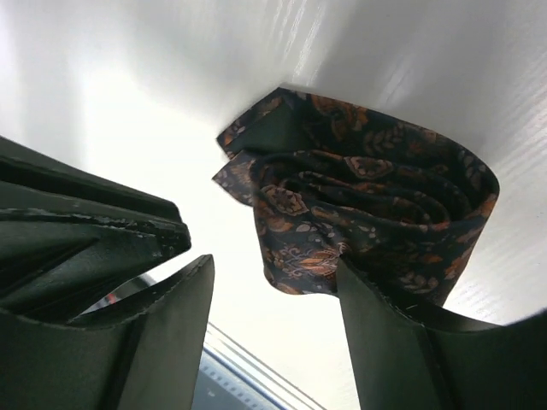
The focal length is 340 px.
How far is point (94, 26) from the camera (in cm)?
18.7
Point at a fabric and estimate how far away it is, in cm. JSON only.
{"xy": [338, 178], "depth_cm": 15.3}
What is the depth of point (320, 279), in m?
0.157
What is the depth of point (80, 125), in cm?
24.8
